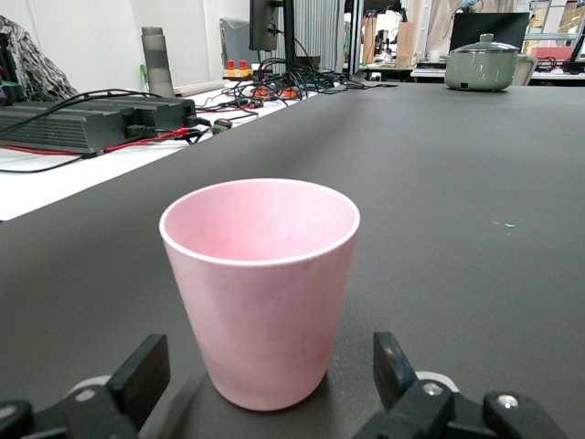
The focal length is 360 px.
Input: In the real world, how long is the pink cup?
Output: 9.8 centimeters
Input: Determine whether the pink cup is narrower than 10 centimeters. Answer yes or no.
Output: yes
